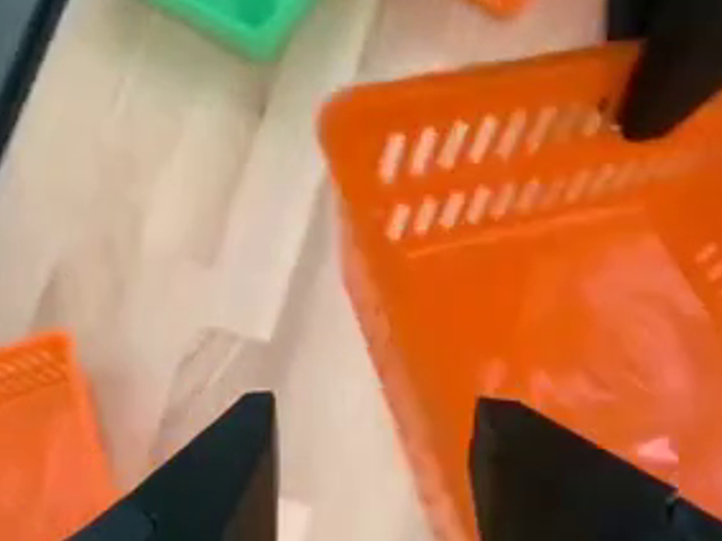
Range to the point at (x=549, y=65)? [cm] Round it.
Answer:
16 cm.
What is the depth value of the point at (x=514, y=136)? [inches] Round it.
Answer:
7 in.
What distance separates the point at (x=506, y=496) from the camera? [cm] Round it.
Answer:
9 cm.
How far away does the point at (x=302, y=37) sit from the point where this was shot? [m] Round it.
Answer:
0.51 m.
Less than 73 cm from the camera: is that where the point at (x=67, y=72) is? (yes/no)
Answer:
Yes.
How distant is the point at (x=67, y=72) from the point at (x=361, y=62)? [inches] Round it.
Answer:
7 in.
